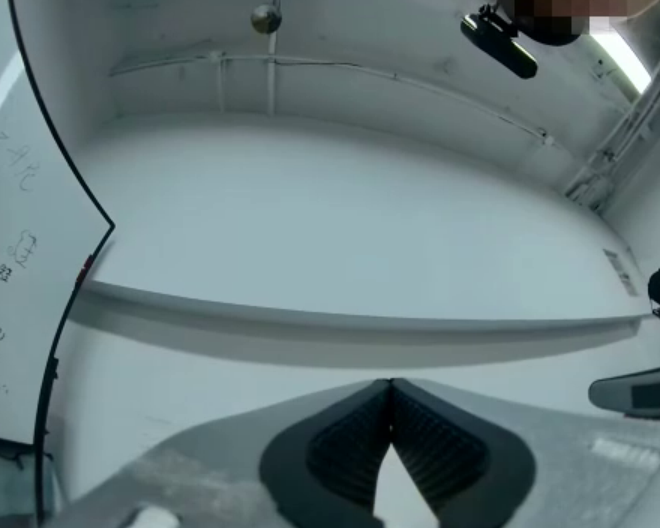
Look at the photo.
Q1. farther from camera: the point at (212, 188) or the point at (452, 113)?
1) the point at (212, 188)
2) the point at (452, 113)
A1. 2

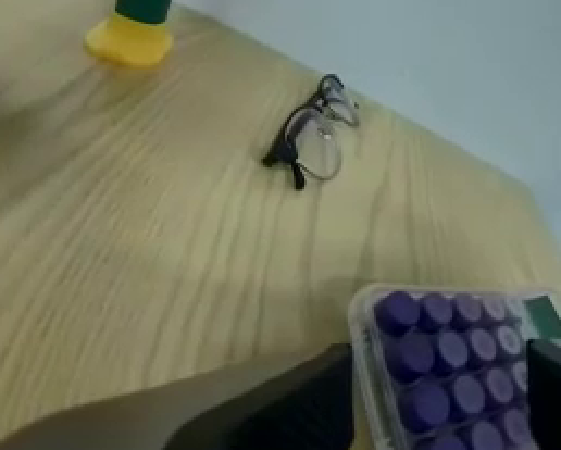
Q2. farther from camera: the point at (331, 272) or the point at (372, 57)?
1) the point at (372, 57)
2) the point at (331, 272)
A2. 1

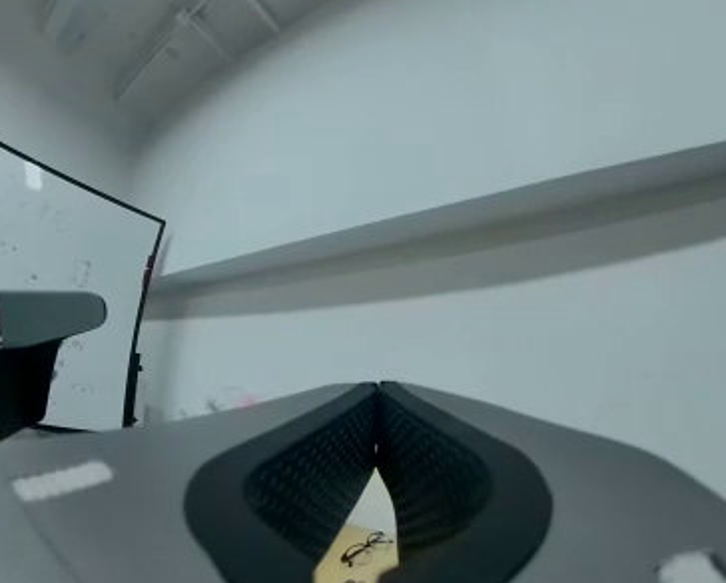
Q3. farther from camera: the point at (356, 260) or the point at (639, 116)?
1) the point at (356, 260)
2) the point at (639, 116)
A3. 1

